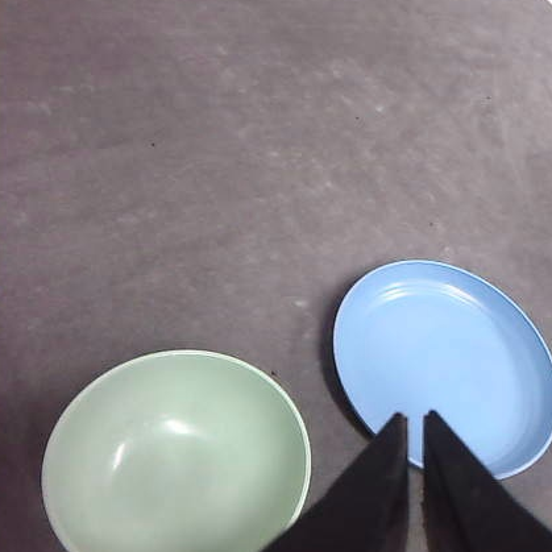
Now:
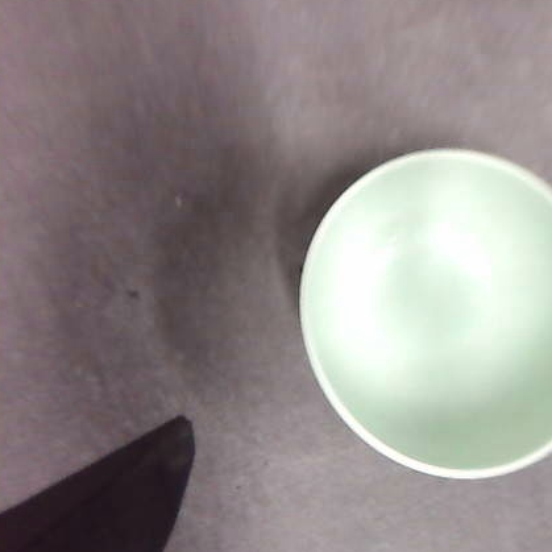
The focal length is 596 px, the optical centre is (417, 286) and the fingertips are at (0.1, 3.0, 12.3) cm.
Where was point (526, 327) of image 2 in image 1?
[256, 471]
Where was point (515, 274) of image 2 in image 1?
[241, 434]
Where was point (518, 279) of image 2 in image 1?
[244, 437]
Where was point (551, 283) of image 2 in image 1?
[268, 432]
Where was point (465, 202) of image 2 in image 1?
[185, 389]
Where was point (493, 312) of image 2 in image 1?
[229, 469]
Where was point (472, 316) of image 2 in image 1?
[210, 477]
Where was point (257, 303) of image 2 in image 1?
[16, 520]
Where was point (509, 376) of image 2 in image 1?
[249, 513]
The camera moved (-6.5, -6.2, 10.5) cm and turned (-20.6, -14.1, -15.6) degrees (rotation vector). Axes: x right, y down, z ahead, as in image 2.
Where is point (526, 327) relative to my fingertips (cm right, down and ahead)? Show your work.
In image 1: (256, 471)
Lens distortion: small
Corrected for the turn = (256, 471) rotated by (20.6, 14.1, 15.6) degrees = (397, 223)
Disparity in x = 397 - 526 = -129 px
Pixels from centre = 397 - 417 = -20 px
Depth = (focal length · move right - pixels from centre · move ahead) / disparity = (596 · (-6.5) - (-20) · 10.5) / (-129) = (-3874 - (-210)) / (-129) = -3664 / (-129) = 28.4 cm
Right of the camera = (x - centre x) · depth / focal length = (526 - 417) · 28.4 / 596 = 5.2 cm
Down from the camera = (y - centre y) · depth / focal length = (327 - 286) · 28.4 / 596 = 2.0 cm
Offset = (right, down, depth) - fingertips = (5.2, 2.0, 28.4) - (0.1, 3.0, 12.3) = (5.1, -1.0, 16.1) cm
If I closed now, would that point be between the fingertips? no
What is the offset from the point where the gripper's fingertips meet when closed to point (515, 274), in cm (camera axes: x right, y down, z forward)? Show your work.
In image 1: (241, 434)
Lens distortion: small
Corrected for the turn = (241, 434) rotated by (20.6, 14.1, 15.6) degrees = (391, 186)
Disparity in x = 391 - 515 = -124 px
Pixels from centre = 391 - 417 = -26 px
Depth = (focal length · move right - pixels from centre · move ahead) / disparity = (596 · (-6.5) - (-26) · 10.5) / (-124) = (-3874 - (-273)) / (-124) = -3601 / (-124) = 29.0 cm
Right of the camera = (x - centre x) · depth / focal length = (515 - 417) · 29.0 / 596 = 4.8 cm
Down from the camera = (y - centre y) · depth / focal length = (274 - 286) · 29.0 / 596 = -0.6 cm
Offset = (right, down, depth) - fingertips = (4.8, -0.6, 29.0) - (0.1, 3.0, 12.3) = (4.7, -3.6, 16.7) cm
If I closed now, would that point be between the fingertips? no
